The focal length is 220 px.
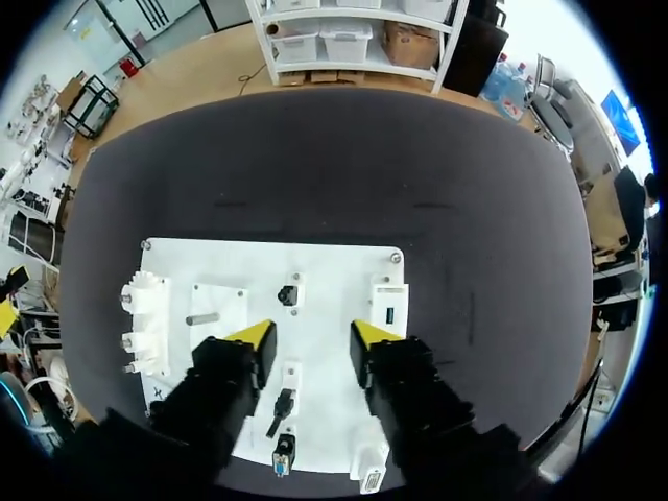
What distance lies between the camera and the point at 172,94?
1.28m

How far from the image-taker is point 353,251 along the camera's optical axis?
19.4 centimetres

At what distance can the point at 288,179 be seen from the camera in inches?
8.77

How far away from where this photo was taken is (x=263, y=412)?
0.16m

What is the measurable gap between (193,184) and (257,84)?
141.7cm

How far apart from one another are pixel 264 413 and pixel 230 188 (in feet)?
0.79

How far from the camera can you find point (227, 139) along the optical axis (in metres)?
0.24

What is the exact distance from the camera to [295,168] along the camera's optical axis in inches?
8.86

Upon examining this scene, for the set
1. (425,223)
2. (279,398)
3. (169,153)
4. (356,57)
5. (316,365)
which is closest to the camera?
(279,398)

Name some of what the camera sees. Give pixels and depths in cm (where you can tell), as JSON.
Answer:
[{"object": "multi-pin plug", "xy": [281, 460]}, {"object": "USB connector", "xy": [287, 296], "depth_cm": 15.2}, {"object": "blue-lined socket", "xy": [390, 313], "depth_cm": 16.0}, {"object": "Ethernet cable", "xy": [283, 402]}]

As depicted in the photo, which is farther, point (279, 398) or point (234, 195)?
point (234, 195)

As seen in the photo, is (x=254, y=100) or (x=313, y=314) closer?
(x=313, y=314)

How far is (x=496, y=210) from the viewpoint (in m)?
0.20

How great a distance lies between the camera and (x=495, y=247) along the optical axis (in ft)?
0.63

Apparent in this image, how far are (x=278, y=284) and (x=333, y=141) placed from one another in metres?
0.17

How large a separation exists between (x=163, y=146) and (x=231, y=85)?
1.44 metres

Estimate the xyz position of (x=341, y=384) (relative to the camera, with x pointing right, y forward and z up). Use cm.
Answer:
(1.8, 16.8, -12.5)

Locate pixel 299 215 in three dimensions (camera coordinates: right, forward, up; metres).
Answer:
(-0.022, 0.213, 0.028)
